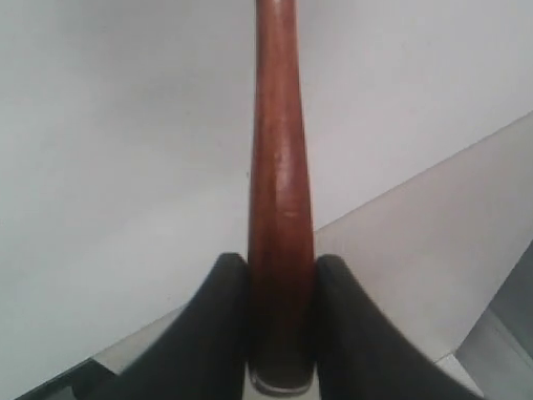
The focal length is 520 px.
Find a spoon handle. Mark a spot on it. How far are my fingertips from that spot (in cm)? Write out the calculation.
Where the fingertips would meet: at (287, 325), depth ≈ 12.0 cm
Spoon handle: at (280, 160), depth ≈ 11.1 cm
Ahead = object depth − fingertip depth = 11.1 − 12.0 = -0.9 cm
Right of the fingertips ≈ -0.2 cm
Down from the fingertips ≈ -3.8 cm
Distance = √(ahead² + right² + down²) = √((-0.9)² + (-0.2)² + (-3.8)²) = 3.9 cm
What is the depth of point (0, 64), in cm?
20.7
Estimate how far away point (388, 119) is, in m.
0.382
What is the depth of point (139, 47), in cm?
23.3
